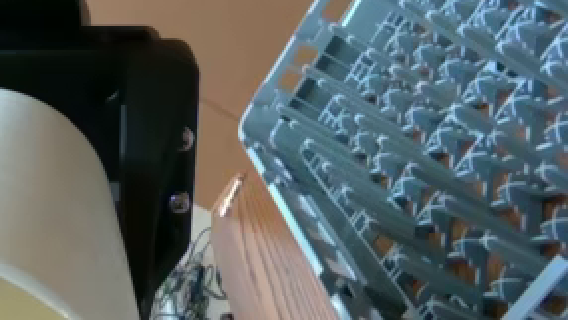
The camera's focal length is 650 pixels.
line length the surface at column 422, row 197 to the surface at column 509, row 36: 15.3 cm
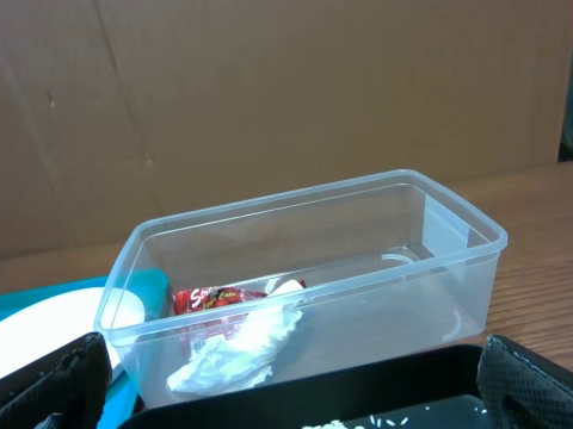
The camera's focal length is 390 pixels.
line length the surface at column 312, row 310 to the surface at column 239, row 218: 17.5 cm
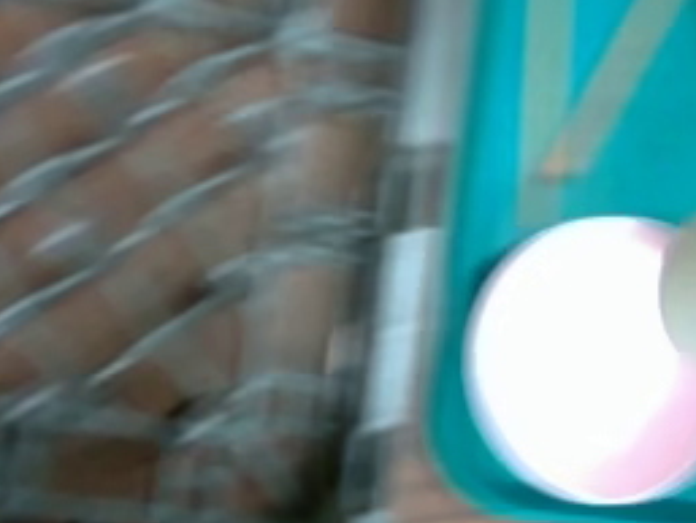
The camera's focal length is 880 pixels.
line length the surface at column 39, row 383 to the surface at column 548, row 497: 21.5 cm
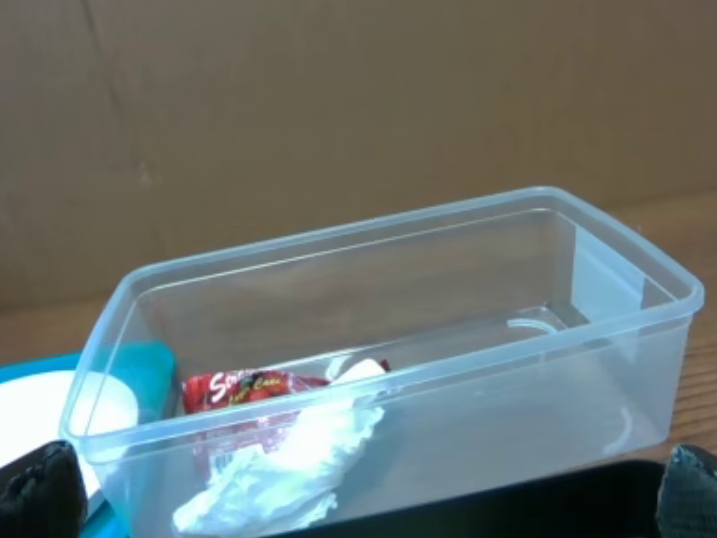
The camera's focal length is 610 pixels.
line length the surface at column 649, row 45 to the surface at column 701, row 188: 17.1 cm
